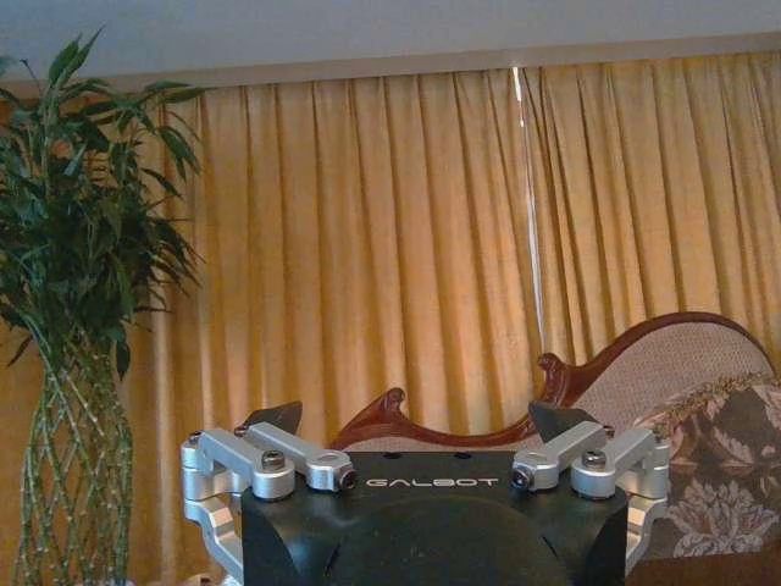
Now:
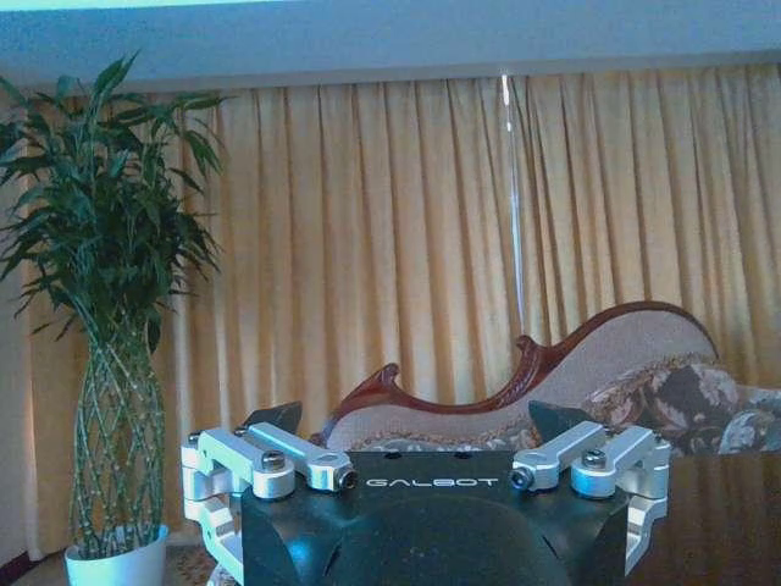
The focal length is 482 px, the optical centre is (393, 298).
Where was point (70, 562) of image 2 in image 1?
out of view
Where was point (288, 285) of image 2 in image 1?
[280, 300]
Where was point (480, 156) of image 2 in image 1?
[491, 155]
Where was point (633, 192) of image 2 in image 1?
[662, 192]
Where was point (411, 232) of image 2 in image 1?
[416, 240]
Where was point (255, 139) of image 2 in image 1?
[243, 141]
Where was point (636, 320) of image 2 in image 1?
[678, 334]
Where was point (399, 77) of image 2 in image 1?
[400, 70]
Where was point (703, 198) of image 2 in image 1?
[740, 197]
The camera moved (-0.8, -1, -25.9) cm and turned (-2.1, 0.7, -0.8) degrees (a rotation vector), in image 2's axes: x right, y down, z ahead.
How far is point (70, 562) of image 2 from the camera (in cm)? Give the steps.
In image 1: out of view, so can't triangulate
Estimated depth ~ 162.7 cm
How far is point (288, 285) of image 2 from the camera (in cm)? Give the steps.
In image 1: (280, 300)
Lens distortion: small
Corrected for the turn = (280, 300) rotated by (2.1, -0.7, 0.8) degrees = (274, 281)
Shift in x = 274 - 288 = -14 px
Pixels from centre = 274 - 393 = -119 px
Depth = (focal length * move right - pixels from centre * move ahead) / shift = (482 * (-0.8) - (-119) * (-25.9)) / (-14) = (-385.6 - 3082.1) / (-14) = -3467.7 / (-14) = 247.7 cm
